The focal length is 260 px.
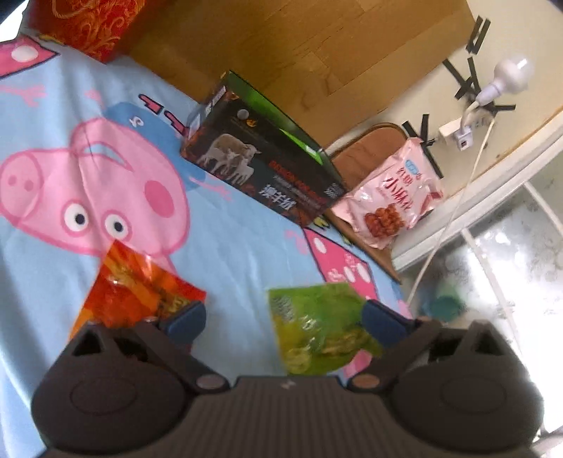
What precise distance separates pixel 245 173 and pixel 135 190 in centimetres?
13.1

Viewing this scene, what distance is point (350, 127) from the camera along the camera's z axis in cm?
47.9

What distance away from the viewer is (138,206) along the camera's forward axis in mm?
169

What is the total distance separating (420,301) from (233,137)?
71.1 centimetres

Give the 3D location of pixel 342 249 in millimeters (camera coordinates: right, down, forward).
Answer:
(94, 14, 443)

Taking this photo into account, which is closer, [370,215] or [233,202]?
[233,202]

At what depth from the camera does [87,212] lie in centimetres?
13.1

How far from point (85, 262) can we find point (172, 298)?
5.8cm

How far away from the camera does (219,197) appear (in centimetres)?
25.7

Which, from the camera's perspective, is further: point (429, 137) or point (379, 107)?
point (429, 137)

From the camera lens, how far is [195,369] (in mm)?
65

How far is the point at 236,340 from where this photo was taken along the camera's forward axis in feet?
0.577

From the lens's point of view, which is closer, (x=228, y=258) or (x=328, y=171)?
(x=228, y=258)

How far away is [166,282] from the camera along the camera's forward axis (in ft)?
0.476

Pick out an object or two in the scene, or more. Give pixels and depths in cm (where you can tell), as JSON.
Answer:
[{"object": "red patterned cushion", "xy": [92, 25]}, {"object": "orange-red snack bag", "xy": [137, 292], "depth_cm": 12.6}, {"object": "green snack bag", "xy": [316, 327]}, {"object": "pink snack bag", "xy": [391, 197], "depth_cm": 50.2}, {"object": "bulb", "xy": [510, 75]}, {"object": "cartoon-pig bedsheet", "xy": [105, 183], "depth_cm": 15.3}]

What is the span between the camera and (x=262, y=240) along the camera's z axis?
0.274 meters

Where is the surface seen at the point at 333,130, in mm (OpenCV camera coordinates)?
(91, -222, 486)

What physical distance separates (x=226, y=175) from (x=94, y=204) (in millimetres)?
158
